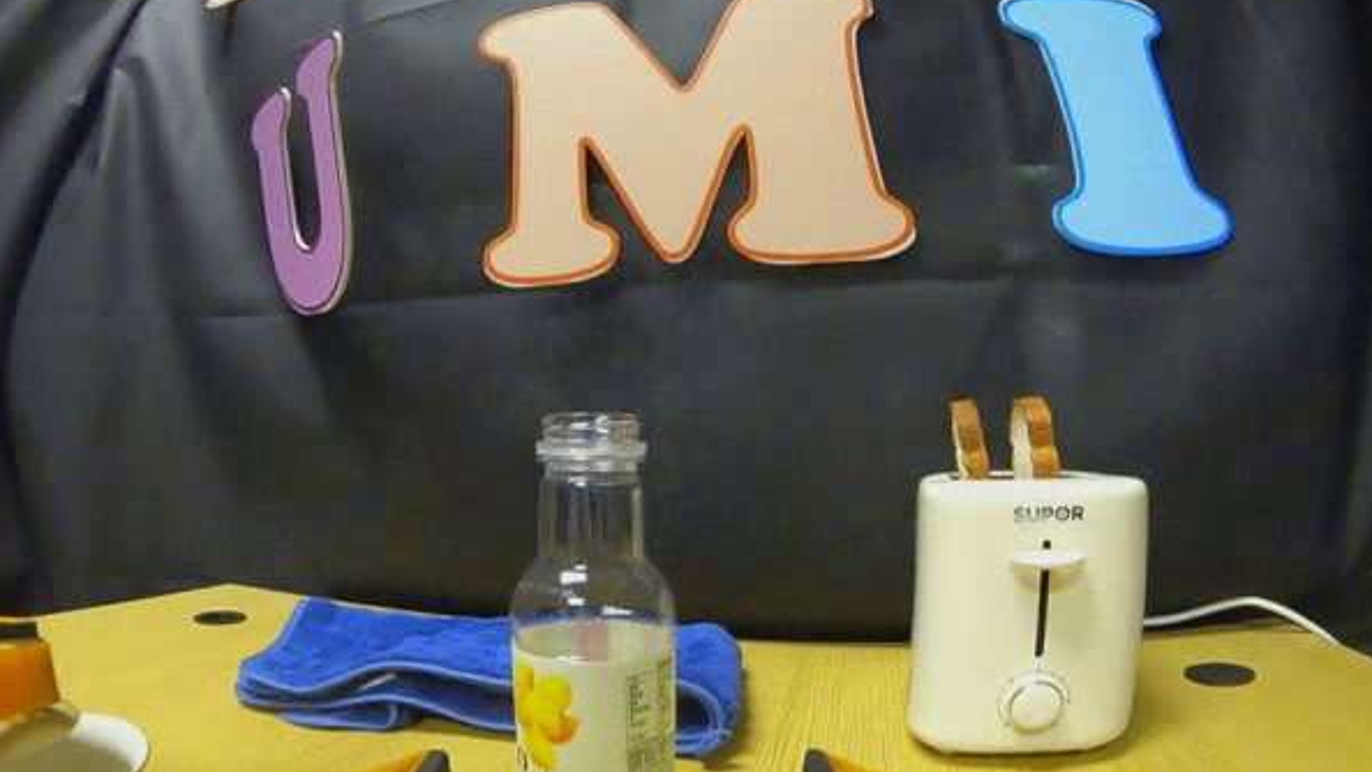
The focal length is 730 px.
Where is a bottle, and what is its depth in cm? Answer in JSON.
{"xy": [587, 604], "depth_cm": 24.1}
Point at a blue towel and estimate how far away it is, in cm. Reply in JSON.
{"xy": [361, 666], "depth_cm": 39.8}
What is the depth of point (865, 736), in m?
0.390
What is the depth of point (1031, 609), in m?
0.317
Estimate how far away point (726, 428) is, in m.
0.594
